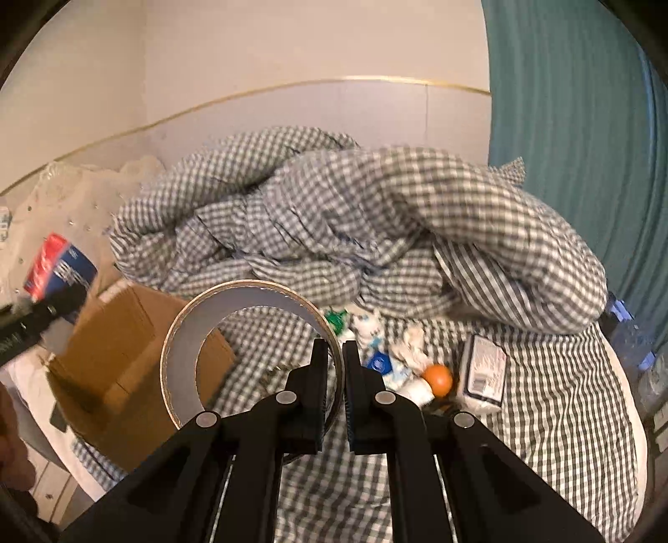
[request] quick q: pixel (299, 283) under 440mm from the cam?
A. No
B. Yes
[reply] A. No
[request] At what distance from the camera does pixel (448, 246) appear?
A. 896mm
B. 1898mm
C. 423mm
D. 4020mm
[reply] C. 423mm
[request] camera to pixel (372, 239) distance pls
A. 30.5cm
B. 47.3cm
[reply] B. 47.3cm
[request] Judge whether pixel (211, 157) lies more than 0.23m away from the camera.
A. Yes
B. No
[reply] A. Yes
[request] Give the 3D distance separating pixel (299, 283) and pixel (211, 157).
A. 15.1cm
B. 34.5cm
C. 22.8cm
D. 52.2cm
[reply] B. 34.5cm
